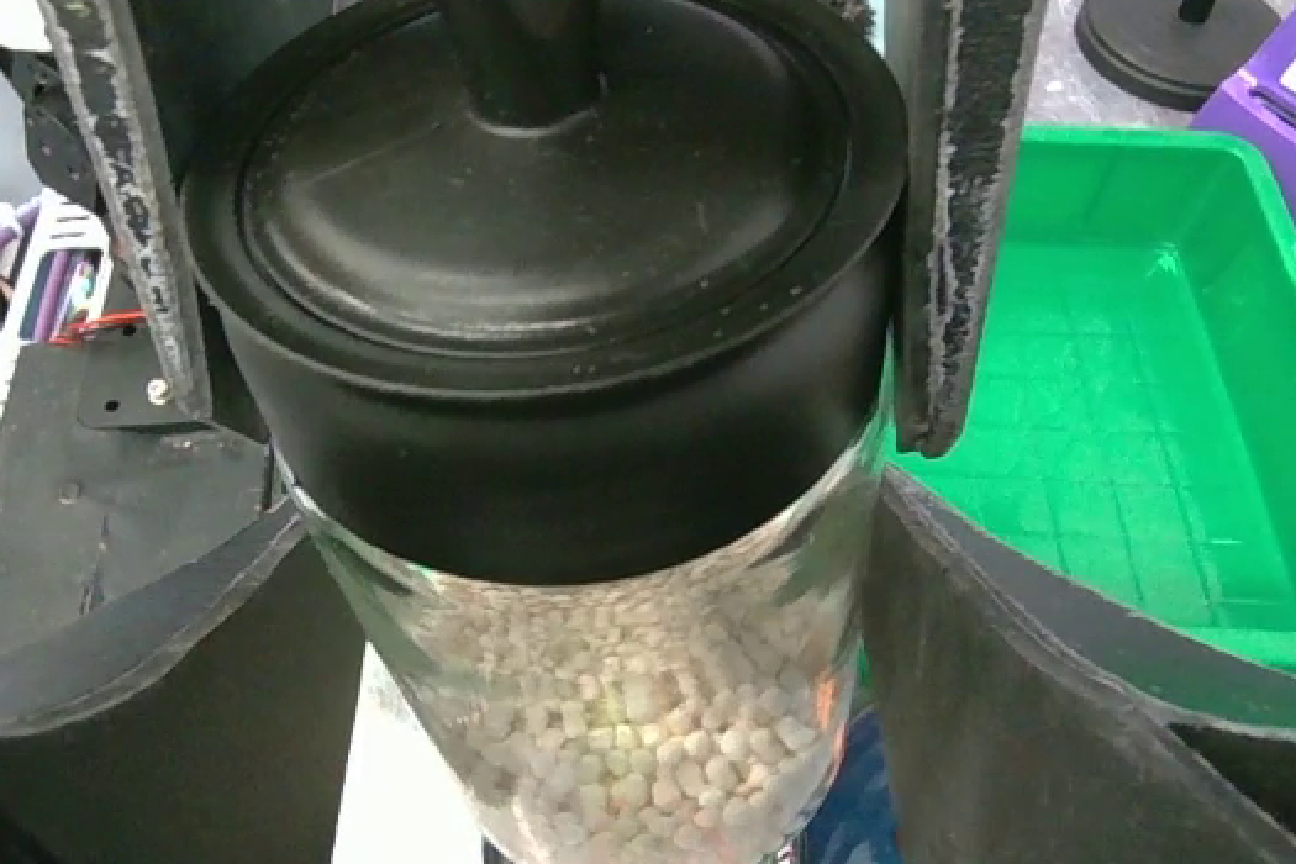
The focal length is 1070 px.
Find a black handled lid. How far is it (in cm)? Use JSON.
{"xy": [546, 183], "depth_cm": 8.1}
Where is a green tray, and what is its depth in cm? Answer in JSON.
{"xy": [1171, 457], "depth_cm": 44.2}
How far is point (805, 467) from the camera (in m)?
0.088
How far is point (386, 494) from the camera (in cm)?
8.3
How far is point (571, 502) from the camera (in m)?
0.079
